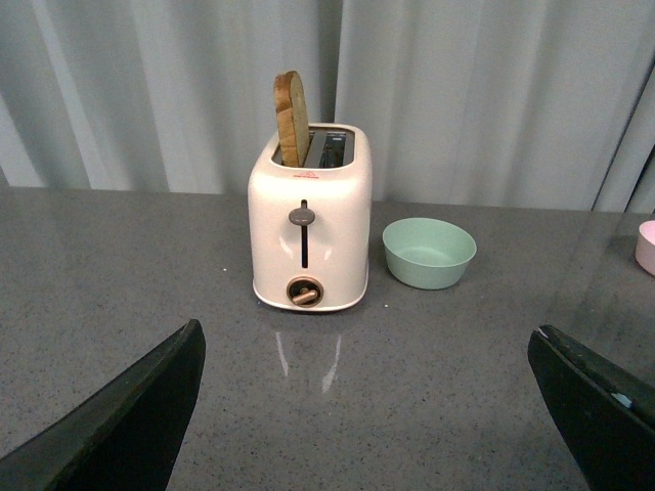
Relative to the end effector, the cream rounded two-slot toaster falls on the left.
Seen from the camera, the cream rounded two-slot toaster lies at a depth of thirty-eight centimetres.
